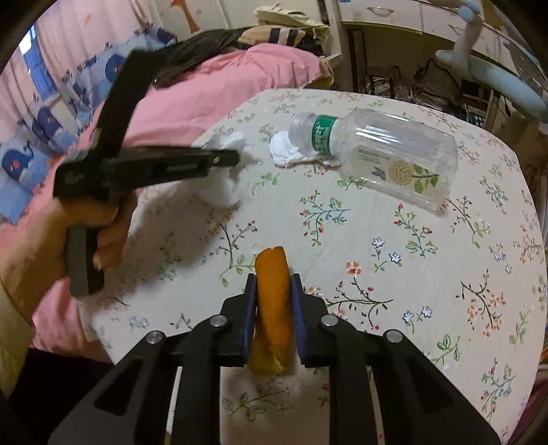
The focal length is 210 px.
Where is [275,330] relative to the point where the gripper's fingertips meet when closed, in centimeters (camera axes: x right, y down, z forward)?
(0.0, 1.5, -3.0)

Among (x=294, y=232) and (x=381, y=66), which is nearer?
(x=294, y=232)

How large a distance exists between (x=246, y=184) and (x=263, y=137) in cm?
8.9

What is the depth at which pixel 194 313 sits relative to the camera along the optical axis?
0.462 feet

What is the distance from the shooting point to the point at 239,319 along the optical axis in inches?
3.06

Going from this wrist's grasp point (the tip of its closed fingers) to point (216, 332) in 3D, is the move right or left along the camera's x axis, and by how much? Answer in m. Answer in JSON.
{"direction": "left", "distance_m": 0.022}

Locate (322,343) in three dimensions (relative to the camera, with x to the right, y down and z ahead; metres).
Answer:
(0.017, 0.040, 0.065)

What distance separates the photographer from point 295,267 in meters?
0.15

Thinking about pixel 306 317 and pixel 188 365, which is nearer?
pixel 188 365

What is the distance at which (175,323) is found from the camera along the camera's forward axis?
0.451ft

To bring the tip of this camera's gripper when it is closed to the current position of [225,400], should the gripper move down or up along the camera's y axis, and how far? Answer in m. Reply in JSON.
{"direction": "down", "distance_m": 0.072}

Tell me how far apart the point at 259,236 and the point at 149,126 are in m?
0.30

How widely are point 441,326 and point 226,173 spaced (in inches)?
9.18

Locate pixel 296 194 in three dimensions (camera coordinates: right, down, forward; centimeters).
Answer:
(2.0, -3.2, 18.8)

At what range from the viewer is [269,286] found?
0.11 m

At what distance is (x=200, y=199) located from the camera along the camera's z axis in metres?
0.21

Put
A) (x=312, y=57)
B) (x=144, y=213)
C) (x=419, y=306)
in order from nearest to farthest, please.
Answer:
(x=419, y=306) → (x=144, y=213) → (x=312, y=57)

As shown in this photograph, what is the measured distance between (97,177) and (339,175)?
202 mm

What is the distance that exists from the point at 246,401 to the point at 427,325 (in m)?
0.12

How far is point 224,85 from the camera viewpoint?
36.5cm

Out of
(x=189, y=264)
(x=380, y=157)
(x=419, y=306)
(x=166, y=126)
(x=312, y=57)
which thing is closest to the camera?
(x=419, y=306)

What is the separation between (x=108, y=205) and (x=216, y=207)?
10.5 cm

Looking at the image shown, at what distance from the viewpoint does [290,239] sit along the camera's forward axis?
0.16 metres

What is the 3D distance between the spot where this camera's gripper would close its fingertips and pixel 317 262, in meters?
0.04

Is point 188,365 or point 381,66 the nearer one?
point 188,365

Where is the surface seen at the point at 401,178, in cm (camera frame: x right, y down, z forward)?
(10.4, -4.2, 14.6)

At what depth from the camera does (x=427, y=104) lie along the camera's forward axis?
85.0 cm
